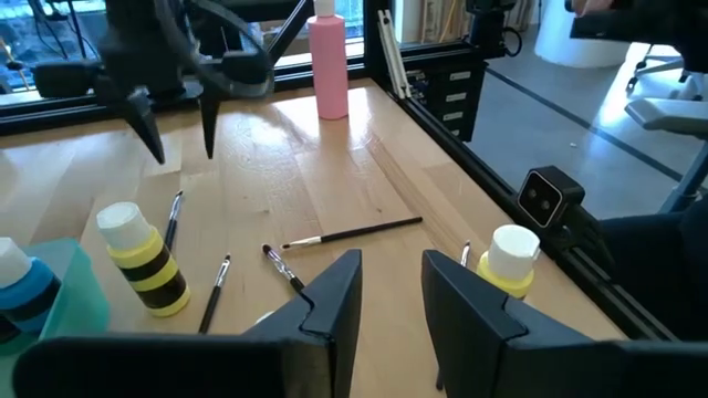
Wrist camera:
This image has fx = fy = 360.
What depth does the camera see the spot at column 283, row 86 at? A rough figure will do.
about 622 millimeters
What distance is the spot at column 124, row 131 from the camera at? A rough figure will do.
about 531 millimeters
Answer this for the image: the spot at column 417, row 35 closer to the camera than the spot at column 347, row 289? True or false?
false
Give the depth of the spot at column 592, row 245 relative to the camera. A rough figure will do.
about 309 millimeters
